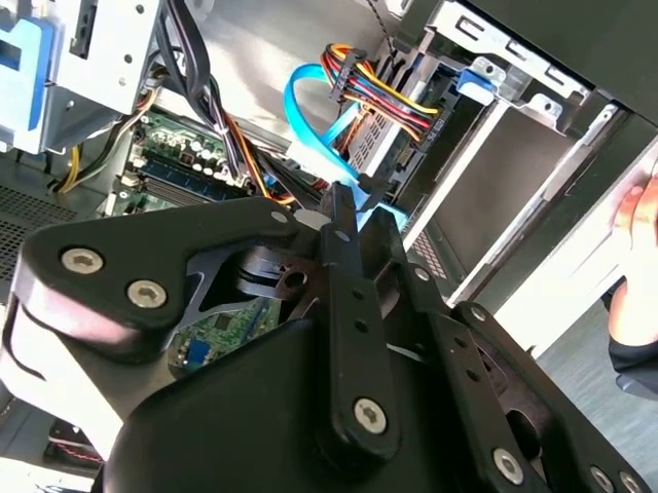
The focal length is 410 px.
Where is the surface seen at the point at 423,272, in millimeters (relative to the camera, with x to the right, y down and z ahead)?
(29, 9, 126)

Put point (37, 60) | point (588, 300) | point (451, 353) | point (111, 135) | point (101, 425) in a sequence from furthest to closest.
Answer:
point (588, 300) > point (111, 135) > point (37, 60) > point (451, 353) > point (101, 425)

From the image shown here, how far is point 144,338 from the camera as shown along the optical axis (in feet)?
0.216

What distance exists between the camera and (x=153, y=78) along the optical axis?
282mm

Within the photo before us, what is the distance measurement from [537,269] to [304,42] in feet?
0.774

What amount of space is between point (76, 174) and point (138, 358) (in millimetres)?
313

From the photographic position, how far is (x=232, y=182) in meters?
0.334

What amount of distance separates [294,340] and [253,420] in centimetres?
2.1

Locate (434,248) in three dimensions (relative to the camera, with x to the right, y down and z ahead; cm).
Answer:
(8.2, 0.3, 31.3)

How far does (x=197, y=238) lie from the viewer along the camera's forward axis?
88mm

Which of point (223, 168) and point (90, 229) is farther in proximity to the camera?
point (223, 168)

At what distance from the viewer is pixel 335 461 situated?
0.200 feet

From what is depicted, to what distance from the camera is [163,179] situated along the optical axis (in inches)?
12.87

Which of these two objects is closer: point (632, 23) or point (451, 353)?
point (451, 353)

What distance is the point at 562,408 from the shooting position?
92 mm

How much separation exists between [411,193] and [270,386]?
0.549 ft

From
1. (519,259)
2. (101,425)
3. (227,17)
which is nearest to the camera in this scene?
(101,425)

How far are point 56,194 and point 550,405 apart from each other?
377 millimetres

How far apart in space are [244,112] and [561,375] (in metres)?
2.027

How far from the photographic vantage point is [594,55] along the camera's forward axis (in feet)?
0.551

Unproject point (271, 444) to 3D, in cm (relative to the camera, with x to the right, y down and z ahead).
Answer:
(-0.8, 3.0, 6.0)

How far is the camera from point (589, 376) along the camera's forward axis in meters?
1.865

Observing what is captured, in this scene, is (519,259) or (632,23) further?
(519,259)
